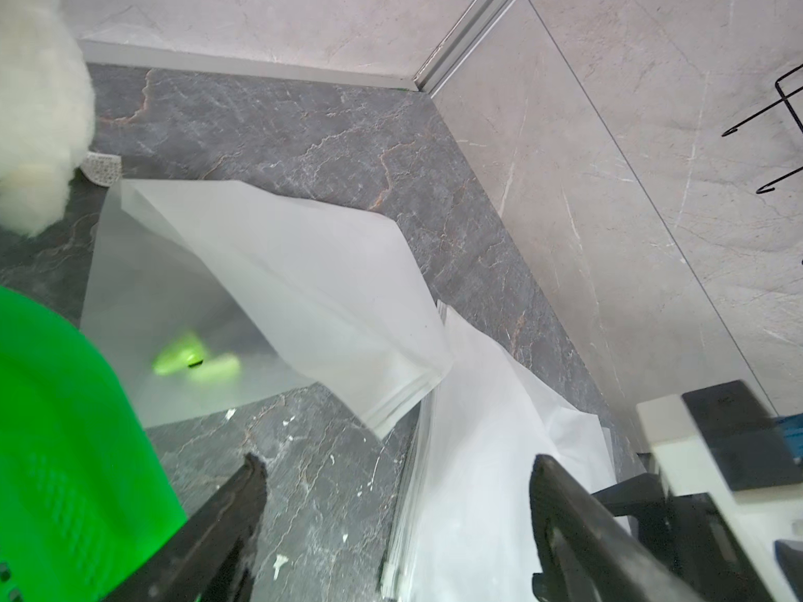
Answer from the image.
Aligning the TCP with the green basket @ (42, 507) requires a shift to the left.
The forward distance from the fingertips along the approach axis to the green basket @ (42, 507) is 0.033 m.
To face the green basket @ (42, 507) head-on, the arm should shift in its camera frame down.
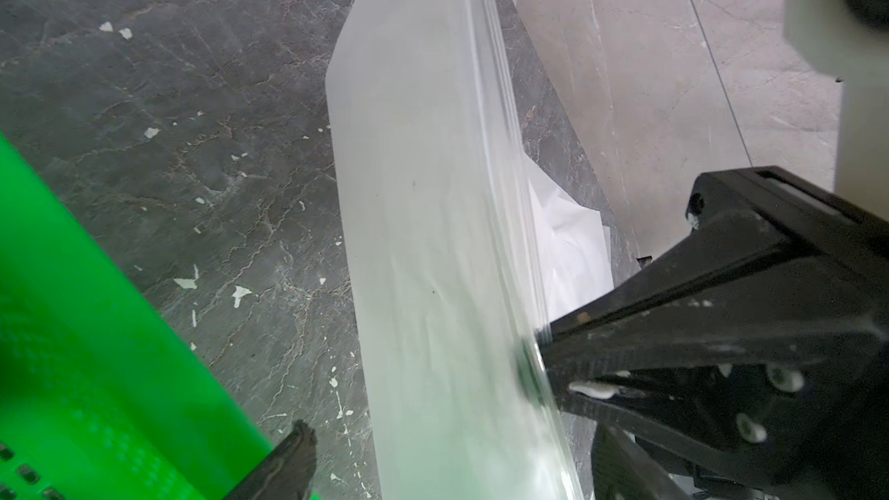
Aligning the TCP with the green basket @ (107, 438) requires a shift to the left.
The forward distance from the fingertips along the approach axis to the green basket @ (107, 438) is 0.024 m.
